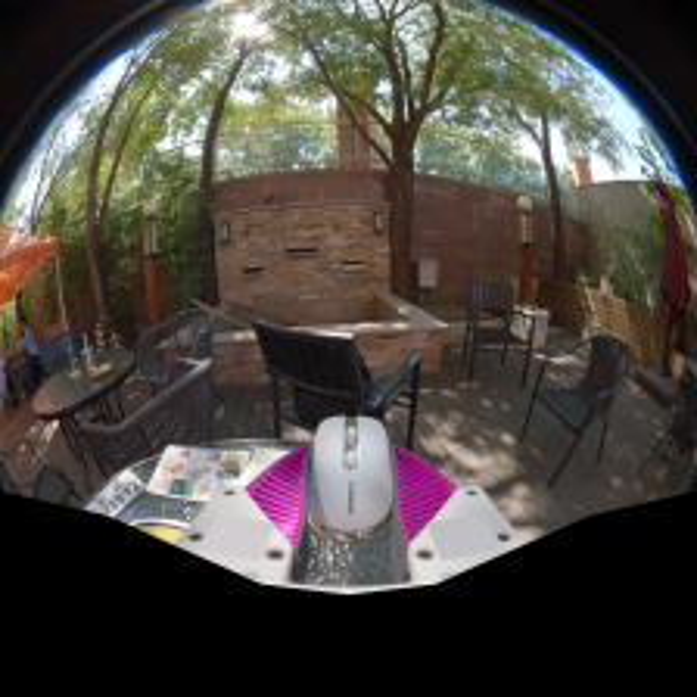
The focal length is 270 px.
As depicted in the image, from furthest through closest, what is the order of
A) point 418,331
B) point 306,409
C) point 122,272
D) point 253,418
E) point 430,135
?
point 430,135, point 122,272, point 418,331, point 253,418, point 306,409

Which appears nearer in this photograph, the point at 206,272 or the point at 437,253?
the point at 206,272

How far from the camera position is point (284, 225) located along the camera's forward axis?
3585 millimetres

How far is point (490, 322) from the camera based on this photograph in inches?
130.26

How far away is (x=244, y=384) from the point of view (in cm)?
227.2

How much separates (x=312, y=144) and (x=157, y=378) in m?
3.993

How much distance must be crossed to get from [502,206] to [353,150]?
9.453 ft

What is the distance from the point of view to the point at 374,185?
3665 millimetres

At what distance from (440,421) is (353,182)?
3.611m

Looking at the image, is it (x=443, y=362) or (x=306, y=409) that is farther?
(x=443, y=362)

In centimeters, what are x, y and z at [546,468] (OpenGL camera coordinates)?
(117.6, -72.0, -116.9)

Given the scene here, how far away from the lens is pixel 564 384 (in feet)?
6.730

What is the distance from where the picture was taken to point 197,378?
0.732m

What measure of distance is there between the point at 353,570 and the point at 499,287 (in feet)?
8.932

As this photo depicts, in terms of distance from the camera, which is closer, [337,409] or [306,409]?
[337,409]

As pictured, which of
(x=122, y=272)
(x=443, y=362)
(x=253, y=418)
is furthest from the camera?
(x=122, y=272)

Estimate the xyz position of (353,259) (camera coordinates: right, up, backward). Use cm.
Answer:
(6.3, 129.9, -388.9)

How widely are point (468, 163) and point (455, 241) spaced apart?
62.07 inches

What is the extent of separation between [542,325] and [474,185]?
9.099 ft

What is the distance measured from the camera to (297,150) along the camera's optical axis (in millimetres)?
3412

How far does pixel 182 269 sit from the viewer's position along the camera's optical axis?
3.040 meters

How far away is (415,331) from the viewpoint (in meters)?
2.330

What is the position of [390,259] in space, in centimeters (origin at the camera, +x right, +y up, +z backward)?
(62.9, 132.9, -394.6)
